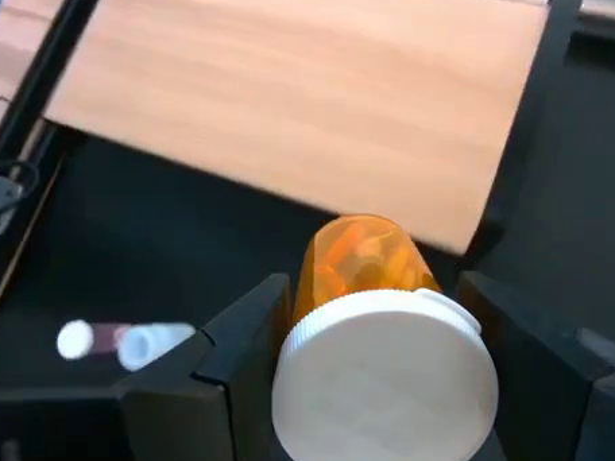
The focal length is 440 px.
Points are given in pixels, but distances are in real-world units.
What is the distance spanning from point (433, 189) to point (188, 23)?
0.258 m

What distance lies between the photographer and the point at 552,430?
0.216ft

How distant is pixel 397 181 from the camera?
1.014ft

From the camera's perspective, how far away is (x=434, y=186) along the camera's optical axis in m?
0.301

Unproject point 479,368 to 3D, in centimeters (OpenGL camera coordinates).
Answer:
(3.5, -2.8, -8.7)

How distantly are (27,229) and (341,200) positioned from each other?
0.327 meters

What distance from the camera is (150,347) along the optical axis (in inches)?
12.96

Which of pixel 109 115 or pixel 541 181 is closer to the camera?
pixel 541 181

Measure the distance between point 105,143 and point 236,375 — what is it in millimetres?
441

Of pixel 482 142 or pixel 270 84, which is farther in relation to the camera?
pixel 270 84

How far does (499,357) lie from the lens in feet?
0.269

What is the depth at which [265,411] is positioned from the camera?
79 millimetres

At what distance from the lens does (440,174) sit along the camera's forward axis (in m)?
0.301

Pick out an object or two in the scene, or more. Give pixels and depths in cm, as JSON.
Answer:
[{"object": "orange bottle", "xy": [360, 263], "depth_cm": 12.1}, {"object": "shelf", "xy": [308, 104], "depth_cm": 34.0}]

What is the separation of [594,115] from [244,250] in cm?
30.0

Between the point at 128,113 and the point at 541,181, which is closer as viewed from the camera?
the point at 541,181

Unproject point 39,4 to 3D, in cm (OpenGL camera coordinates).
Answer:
(-27.6, 23.4, -47.4)

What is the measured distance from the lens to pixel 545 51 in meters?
0.296
